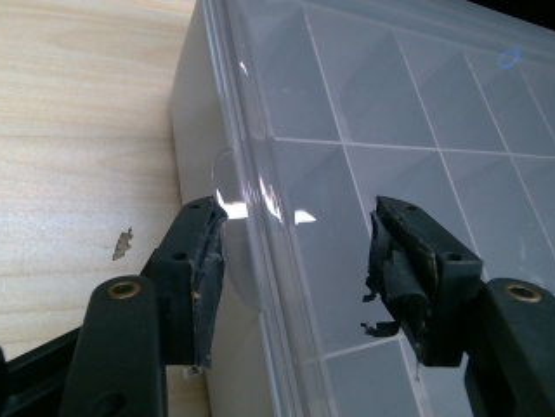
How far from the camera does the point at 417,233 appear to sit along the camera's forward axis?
0.266 ft

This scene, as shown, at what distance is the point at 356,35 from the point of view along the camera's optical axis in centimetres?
19.5

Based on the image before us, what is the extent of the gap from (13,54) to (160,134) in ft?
0.247

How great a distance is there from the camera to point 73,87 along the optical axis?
0.178m

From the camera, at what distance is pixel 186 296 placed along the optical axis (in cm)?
7.2

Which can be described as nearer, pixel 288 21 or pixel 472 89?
pixel 288 21

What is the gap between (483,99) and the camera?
0.231m

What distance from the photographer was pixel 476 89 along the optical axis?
0.230m

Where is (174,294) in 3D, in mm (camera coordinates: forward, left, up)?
(72, 20, -17)

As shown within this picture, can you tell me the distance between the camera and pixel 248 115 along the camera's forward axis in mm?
106

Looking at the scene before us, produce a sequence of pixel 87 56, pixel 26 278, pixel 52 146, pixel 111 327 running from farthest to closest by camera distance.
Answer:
1. pixel 87 56
2. pixel 52 146
3. pixel 26 278
4. pixel 111 327

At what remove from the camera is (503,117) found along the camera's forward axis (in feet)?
0.771

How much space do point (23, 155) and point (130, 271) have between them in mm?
68

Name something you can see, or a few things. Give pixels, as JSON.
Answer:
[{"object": "lid", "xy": [418, 105]}]

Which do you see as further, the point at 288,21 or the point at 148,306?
the point at 288,21

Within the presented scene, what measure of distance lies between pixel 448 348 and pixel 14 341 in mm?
142

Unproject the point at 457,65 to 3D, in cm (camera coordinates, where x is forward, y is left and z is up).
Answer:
(22.6, -10.7, 8.5)

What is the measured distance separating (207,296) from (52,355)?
0.029 metres
